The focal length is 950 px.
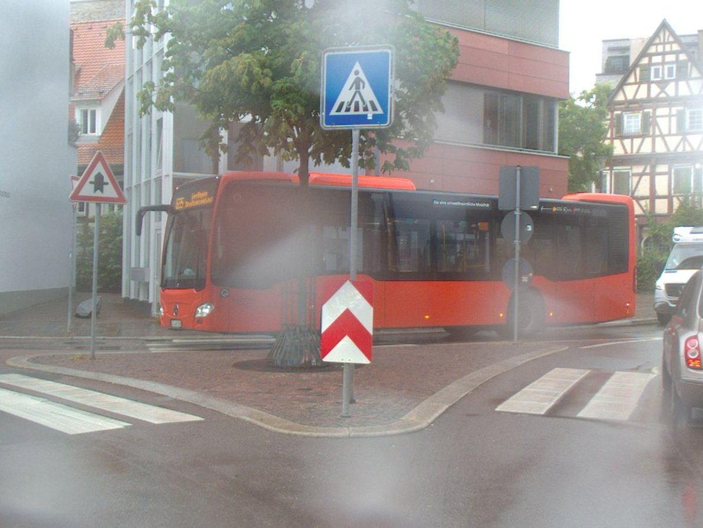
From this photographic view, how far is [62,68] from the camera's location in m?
28.4

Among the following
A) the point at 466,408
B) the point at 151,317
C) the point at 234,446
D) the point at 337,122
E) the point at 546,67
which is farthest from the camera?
the point at 546,67

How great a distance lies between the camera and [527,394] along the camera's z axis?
10.9 m

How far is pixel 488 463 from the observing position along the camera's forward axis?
7.24 m

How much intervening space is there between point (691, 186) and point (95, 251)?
3110cm

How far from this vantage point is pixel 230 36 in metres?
12.5

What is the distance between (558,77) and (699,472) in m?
22.1

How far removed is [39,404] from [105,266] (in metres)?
22.8

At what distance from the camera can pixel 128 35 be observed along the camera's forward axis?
1281 cm

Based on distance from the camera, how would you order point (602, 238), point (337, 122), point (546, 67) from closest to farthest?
1. point (337, 122)
2. point (602, 238)
3. point (546, 67)

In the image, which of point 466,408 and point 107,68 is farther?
point 107,68

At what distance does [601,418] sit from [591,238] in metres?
12.9

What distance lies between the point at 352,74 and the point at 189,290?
7966mm

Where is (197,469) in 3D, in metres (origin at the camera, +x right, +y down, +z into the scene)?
(-1.12, 1.43, 7.00)

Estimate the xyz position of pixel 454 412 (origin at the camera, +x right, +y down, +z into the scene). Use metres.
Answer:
(1.03, 1.41, 9.49)

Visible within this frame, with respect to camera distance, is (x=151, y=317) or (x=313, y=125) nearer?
(x=313, y=125)

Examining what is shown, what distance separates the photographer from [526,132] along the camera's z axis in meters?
29.1

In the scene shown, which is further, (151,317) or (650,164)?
(650,164)

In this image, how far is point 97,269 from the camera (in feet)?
106

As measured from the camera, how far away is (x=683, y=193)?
49.0 metres

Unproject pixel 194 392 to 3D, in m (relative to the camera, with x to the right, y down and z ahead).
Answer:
(-1.76, 1.37, 10.75)

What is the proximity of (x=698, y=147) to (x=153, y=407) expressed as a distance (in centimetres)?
4391

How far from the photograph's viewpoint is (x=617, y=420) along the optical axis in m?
9.05
